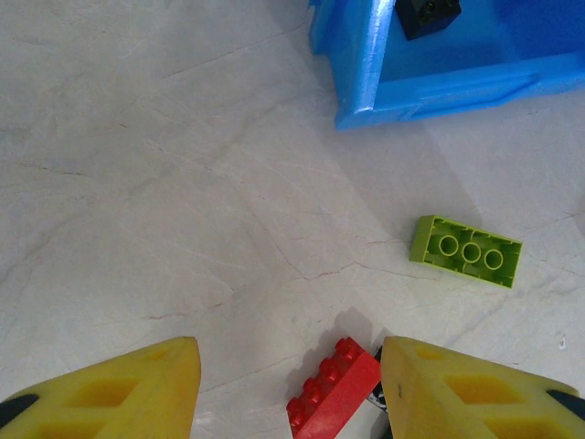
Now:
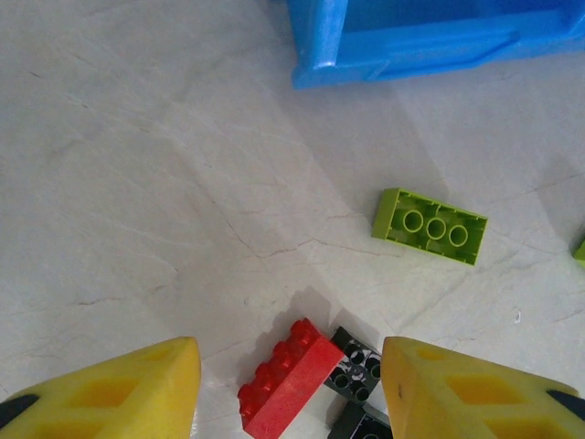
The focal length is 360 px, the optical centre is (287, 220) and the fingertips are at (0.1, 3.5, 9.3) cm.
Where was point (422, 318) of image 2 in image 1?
[463, 341]
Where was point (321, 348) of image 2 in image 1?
[365, 363]
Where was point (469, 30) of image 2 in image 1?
[492, 75]
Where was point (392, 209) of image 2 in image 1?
[428, 235]
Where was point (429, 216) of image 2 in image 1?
[464, 241]
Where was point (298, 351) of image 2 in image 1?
[343, 365]
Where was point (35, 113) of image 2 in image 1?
[121, 157]
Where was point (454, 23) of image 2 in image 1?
[479, 69]
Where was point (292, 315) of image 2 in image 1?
[337, 333]
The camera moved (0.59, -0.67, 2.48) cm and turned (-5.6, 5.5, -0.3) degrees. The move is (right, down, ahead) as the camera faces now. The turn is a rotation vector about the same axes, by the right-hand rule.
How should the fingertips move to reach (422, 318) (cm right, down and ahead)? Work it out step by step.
Same point in image 1: (463, 341)
Lens distortion: small
Corrected for the turn = (463, 341) rotated by (5.6, -5.5, 0.3) degrees = (417, 300)
Shift in y = 300 - 318 = -18 px
Pixels from centre = 300 - 220 = 80 px
Depth = (focal length · move down - pixels from centre · move ahead) / shift = (360 · (-0.67) - 80 · 2.48) / (-18) = (-241.2 - 198.4) / (-18) = -439.6 / (-18) = 24.4 cm
Right of the camera ≈ 9.3 cm
Down from the camera ≈ 6.7 cm
From the fingertips = (right, down, depth) - fingertips = (9.3, 6.7, 24.4) - (0.1, 3.5, 9.3) = (9.2, 3.2, 15.1) cm
Is that point where the fingertips would close? no
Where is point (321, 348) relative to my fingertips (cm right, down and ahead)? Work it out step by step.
Same point in image 1: (365, 363)
Lens distortion: small
Corrected for the turn = (365, 363) rotated by (5.6, -5.5, 0.3) degrees = (327, 322)
Shift in y = 322 - 348 = -26 px
Pixels from centre = 322 - 220 = 102 px
Depth = (focal length · move down - pixels from centre · move ahead) / shift = (360 · (-0.67) - 102 · 2.48) / (-26) = (-241.2 - 252.96) / (-26) = -494.16 / (-26) = 19.0 cm
Right of the camera = (x - centre x) · depth / focal length = (321 - 287) · 19.0 / 360 = 1.8 cm
Down from the camera = (y - centre y) · depth / focal length = (348 - 220) · 19.0 / 360 = 6.8 cm
From the fingertips = (right, down, depth) - fingertips = (1.8, 6.8, 19.0) - (0.1, 3.5, 9.3) = (1.7, 3.3, 9.7) cm
Is that point where the fingertips would close? no
